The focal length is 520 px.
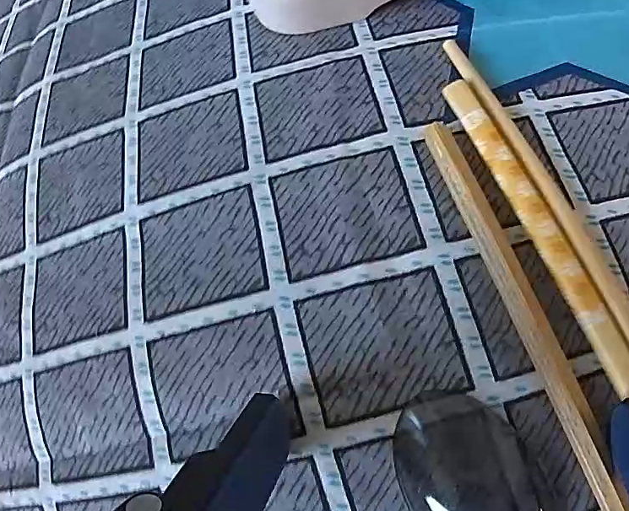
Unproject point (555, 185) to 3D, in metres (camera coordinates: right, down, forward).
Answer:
(0.066, -0.020, 0.132)

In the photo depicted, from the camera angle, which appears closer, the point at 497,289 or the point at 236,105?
the point at 497,289

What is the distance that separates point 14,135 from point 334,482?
180mm

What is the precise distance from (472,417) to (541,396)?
18 millimetres

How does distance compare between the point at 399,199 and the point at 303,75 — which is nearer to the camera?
the point at 399,199

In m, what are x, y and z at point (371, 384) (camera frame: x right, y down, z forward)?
(0.013, 0.032, 0.125)

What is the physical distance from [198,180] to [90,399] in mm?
72

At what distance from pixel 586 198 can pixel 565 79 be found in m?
0.046

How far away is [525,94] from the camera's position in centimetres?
14.9

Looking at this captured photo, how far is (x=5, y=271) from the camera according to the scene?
6.35 inches

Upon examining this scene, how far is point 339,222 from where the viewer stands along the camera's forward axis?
0.143 m

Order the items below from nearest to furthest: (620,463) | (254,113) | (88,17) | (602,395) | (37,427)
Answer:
1. (620,463)
2. (602,395)
3. (37,427)
4. (254,113)
5. (88,17)

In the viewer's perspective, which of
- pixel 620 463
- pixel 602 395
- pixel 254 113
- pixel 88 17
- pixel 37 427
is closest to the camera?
pixel 620 463

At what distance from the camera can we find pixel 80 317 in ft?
0.484

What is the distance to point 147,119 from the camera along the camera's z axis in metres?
0.173

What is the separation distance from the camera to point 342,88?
0.530ft

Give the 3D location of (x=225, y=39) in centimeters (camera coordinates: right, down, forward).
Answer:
(-3.7, -7.9, 18.2)

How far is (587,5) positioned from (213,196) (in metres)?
0.151

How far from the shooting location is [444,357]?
12.4 centimetres

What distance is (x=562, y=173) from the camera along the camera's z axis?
13.6 cm

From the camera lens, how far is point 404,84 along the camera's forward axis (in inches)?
6.21

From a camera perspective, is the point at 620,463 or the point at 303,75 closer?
the point at 620,463

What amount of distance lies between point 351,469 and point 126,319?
7.6cm
